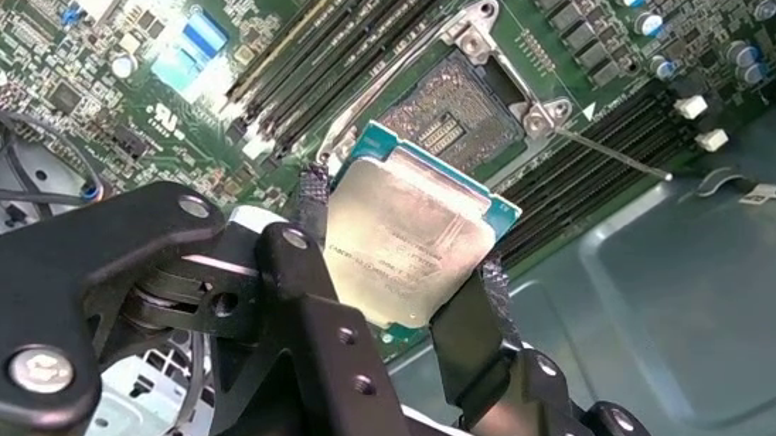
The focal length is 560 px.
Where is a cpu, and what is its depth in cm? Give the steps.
Location: (414, 230)
Edge pixels: (329, 195), (466, 277)
Apparent span = √((466 − 329)² + (277 − 195)²) = 160 px
True span ≈ 4.2 cm
Depth = focal length × true span / apparent span = 560 × 4.2 / 160 = 14.7 cm
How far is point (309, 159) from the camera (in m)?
0.269
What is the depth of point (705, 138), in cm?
24.1
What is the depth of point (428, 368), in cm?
31.3
